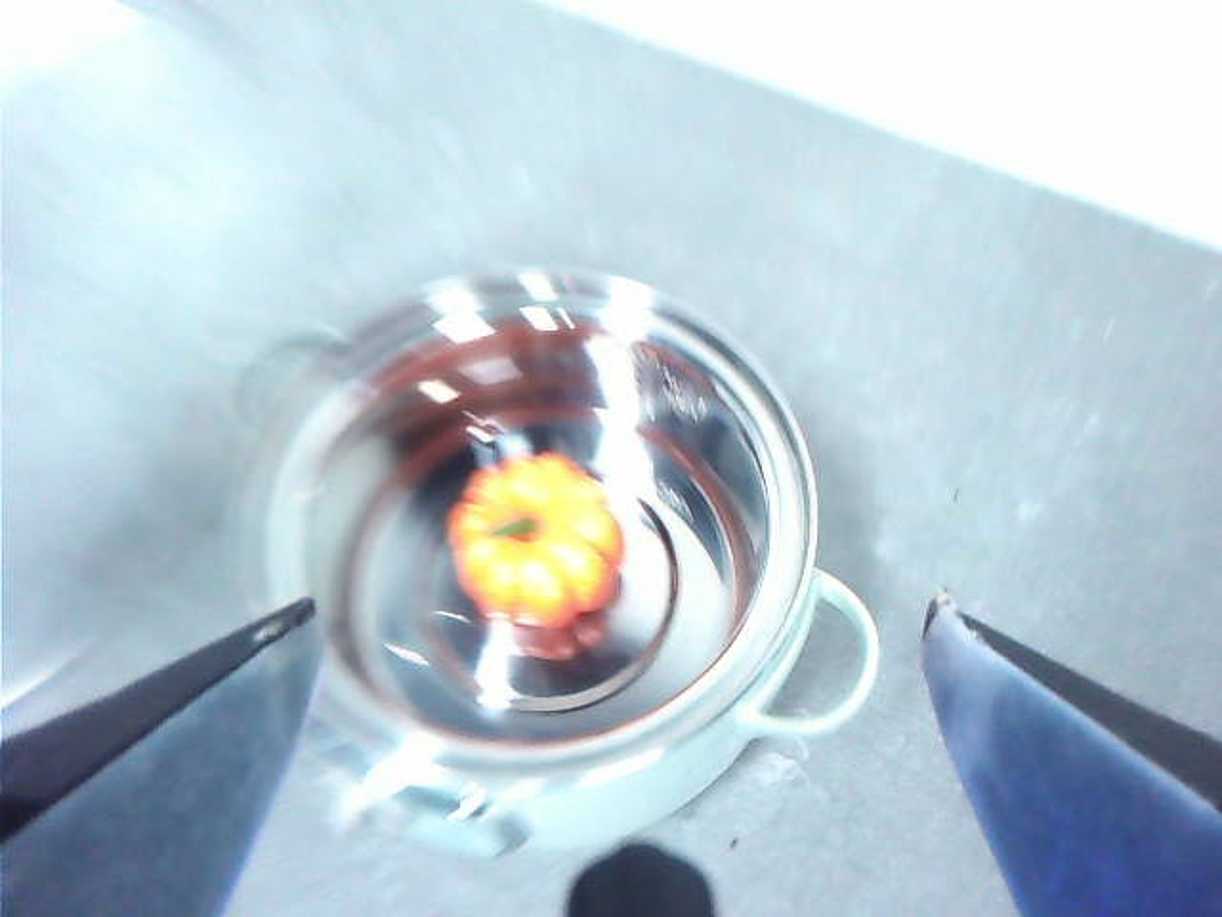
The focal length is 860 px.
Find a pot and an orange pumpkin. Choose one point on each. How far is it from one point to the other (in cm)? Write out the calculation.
Pot: at (503, 746), depth ≈ 30.5 cm
Orange pumpkin: at (537, 539), depth ≈ 37.6 cm
Difference across the image ≈ 6.6 cm
Depth difference = 37.6 - 30.5 = 7.1 cm
Straight-line distance = √(difference across the image² + depth difference²) = √(6.6² + 7.1²) = 9.7 cm
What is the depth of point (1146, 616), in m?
0.473
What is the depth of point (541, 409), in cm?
44.3
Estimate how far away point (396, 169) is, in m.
0.633
